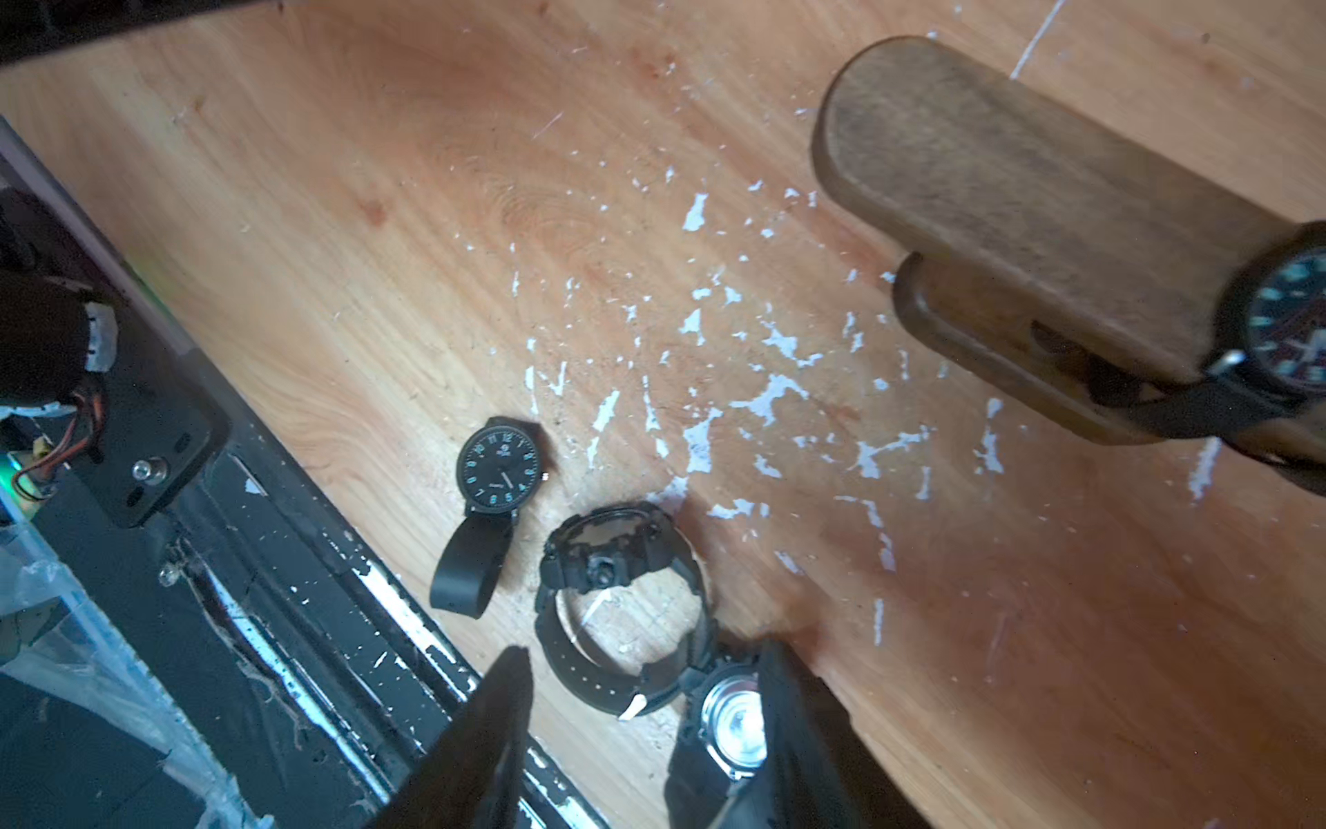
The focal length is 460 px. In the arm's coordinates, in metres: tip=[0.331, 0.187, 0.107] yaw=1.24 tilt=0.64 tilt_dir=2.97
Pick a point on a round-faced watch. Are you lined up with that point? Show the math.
Round-faced watch: at (498, 461)
Spot straight below the gripper: (678, 581)
Offset right in the image: about -0.072 m
Offset up in the image: about 0.043 m
Image right, in the arm's axes = (cos(yaw), sin(yaw)) = (cos(1.24), sin(1.24)) = (0.325, 0.946)
Image up, in the arm's axes = (-sin(yaw), cos(yaw)) = (-0.946, 0.325)
Move = offset right * image right + offset up * image up = -0.072 * (0.325, 0.946) + 0.043 * (-0.946, 0.325) = (-0.064, -0.054) m
New position = tip + move = (0.331, 0.187) + (-0.064, -0.054) = (0.267, 0.133) m
Distance to move = sqrt((-0.064)^2 + (-0.054)^2) = 0.084 m
Lined up (within 0.02 m)? 0.084 >= 0.02, so no
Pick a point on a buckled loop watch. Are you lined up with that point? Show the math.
Buckled loop watch: at (624, 567)
Spot straight below the gripper: (678, 581)
Offset right in the image: about -0.018 m
Offset up in the image: about 0.007 m
Image right, in the arm's axes = (cos(yaw), sin(yaw)) = (cos(1.24), sin(1.24)) = (0.325, 0.946)
Image up, in the arm's axes = (-sin(yaw), cos(yaw)) = (-0.946, 0.325)
Move = offset right * image right + offset up * image up = -0.018 * (0.325, 0.946) + 0.007 * (-0.946, 0.325) = (-0.012, -0.015) m
New position = tip + move = (0.331, 0.187) + (-0.012, -0.015) = (0.319, 0.172) m
Distance to move = sqrt((-0.012)^2 + (-0.015)^2) = 0.019 m
Lined up (within 0.02 m)? 0.019 < 0.02, so yes
